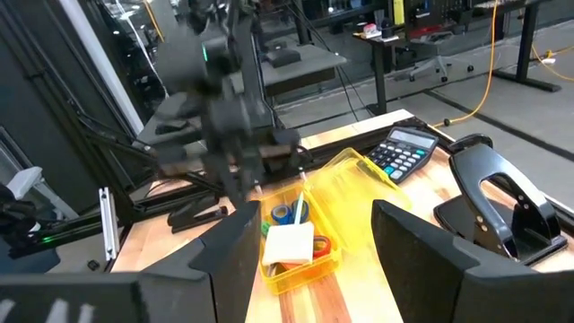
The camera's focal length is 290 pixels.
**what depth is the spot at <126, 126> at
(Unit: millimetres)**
The depth is 3041 mm.

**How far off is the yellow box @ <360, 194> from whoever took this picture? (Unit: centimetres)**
About 56.7 cm.

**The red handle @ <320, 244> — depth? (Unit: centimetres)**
Roughly 47.2 cm from the viewpoint.

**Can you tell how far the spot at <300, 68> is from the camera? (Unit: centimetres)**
Approximately 102.9 cm.

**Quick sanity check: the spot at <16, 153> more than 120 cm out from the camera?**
Yes.

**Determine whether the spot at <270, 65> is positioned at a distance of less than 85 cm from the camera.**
No.

